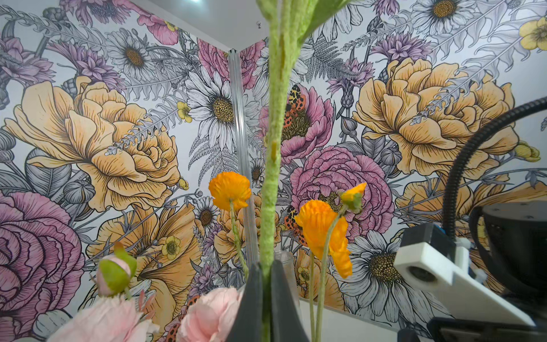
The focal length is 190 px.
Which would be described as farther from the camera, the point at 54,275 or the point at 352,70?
the point at 352,70

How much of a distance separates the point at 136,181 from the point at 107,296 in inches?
17.97

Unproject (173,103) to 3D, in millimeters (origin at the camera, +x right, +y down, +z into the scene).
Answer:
(-309, -189, 637)

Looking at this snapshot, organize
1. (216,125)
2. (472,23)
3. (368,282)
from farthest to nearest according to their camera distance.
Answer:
(216,125)
(368,282)
(472,23)

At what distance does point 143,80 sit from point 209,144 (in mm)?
277

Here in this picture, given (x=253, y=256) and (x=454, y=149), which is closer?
(x=454, y=149)

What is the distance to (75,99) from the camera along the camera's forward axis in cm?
44.2

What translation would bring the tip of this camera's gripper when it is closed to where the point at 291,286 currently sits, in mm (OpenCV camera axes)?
(70, 271, 446)

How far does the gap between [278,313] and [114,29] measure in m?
0.729

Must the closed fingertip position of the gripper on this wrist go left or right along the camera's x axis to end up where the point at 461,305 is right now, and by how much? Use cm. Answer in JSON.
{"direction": "right", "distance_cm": 17.3}

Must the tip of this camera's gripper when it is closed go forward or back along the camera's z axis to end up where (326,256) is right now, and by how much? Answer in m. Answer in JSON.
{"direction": "forward", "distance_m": 0.084}

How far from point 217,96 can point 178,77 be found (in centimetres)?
16.9

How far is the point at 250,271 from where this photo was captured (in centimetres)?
8.8

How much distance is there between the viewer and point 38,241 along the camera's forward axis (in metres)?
0.378

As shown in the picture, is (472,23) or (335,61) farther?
(335,61)

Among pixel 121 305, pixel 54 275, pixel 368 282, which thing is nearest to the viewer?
pixel 121 305

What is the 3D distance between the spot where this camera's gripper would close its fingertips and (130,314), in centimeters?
11.6

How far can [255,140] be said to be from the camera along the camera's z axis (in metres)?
0.840

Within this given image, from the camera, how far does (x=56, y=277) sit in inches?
15.43

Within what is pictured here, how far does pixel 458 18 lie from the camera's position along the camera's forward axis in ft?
1.550

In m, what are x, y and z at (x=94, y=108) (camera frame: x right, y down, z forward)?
(-0.420, -0.127, 0.469)

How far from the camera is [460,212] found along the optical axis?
1.606ft

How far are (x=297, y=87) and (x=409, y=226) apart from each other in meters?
0.554

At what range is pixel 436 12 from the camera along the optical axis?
0.495 metres

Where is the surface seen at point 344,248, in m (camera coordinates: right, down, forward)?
(0.071, 0.071, 0.176)

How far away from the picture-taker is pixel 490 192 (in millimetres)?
458

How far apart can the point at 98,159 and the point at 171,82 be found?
1.019 feet
